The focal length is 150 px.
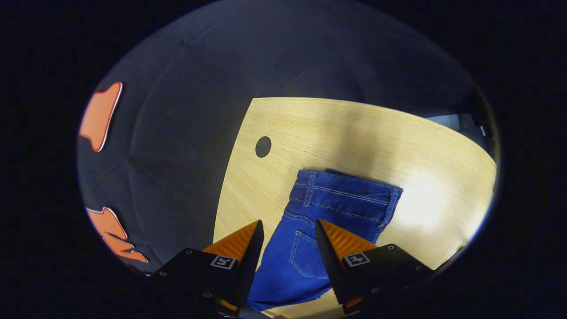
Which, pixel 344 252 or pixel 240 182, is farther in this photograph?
pixel 240 182

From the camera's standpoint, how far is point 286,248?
23.3 cm

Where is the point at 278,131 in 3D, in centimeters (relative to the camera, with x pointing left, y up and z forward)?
(1.3, 8.2, 30.9)

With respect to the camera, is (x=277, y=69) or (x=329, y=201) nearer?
(x=329, y=201)

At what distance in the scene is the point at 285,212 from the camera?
233 millimetres

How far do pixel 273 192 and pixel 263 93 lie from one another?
1.128 ft

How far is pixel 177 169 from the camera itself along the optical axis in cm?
28.2

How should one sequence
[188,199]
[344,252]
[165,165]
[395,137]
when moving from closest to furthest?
[344,252], [395,137], [165,165], [188,199]

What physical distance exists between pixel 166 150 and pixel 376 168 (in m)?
0.412

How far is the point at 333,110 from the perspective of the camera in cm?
22.9

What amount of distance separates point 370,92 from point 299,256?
0.644 metres

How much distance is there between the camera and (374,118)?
0.593 ft

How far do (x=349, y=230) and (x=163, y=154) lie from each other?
15.62 inches

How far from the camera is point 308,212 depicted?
0.208 metres

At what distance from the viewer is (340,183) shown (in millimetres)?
182

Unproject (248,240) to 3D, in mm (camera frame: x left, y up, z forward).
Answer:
(30, -72, 98)

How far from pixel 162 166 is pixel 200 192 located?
155 millimetres

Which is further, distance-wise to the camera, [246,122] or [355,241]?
[246,122]

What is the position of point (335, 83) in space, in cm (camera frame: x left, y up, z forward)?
(-18.9, 33.9, 42.2)

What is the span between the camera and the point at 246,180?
1.164 feet

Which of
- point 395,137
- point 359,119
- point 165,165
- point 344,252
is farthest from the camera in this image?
point 165,165

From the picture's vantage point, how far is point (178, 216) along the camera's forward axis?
0.308 metres

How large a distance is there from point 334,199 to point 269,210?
15.6 cm
